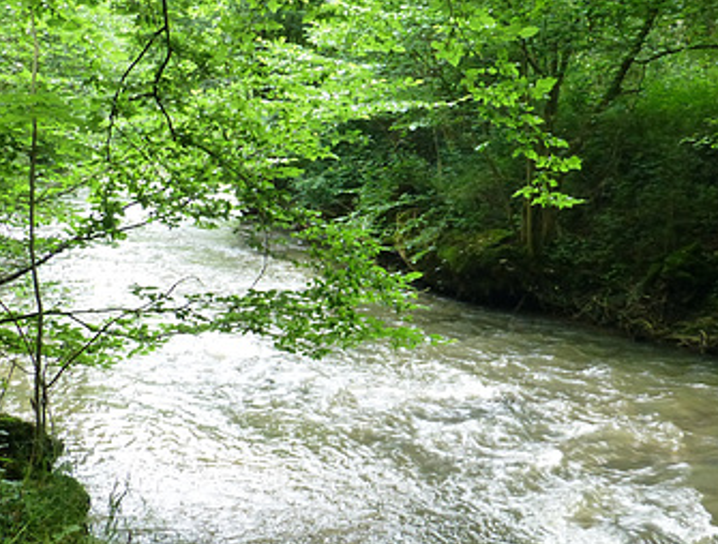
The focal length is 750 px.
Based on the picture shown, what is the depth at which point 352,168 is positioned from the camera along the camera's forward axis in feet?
68.8

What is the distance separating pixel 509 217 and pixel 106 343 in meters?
10.5

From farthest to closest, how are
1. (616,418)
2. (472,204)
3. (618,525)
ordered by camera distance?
(472,204)
(616,418)
(618,525)

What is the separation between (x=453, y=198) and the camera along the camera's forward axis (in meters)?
16.1

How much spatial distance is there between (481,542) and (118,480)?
338cm

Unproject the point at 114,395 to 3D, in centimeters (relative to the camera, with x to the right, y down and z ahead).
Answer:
(-287, 148, 959)

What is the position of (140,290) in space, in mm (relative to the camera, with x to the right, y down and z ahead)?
(-1459, 124, 5416)

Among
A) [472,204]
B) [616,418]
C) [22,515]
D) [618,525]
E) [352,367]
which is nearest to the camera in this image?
[22,515]

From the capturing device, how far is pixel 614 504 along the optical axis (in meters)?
6.23

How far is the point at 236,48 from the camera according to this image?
4.90 meters

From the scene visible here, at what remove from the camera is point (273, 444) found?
314 inches

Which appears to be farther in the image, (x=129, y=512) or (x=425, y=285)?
(x=425, y=285)

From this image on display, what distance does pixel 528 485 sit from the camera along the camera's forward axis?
6.77 metres

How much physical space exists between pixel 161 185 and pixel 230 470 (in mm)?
3151

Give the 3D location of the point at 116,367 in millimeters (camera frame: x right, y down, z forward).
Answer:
(-3214, 1295, 10811)

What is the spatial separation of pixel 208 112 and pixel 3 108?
124cm

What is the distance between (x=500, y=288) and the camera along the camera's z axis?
14284mm

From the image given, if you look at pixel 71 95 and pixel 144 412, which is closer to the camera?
pixel 71 95

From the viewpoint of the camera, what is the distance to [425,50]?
47.1ft

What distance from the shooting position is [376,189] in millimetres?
18414

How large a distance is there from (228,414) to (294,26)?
29.8 feet

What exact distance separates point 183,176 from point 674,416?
242 inches

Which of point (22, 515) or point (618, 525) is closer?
point (22, 515)
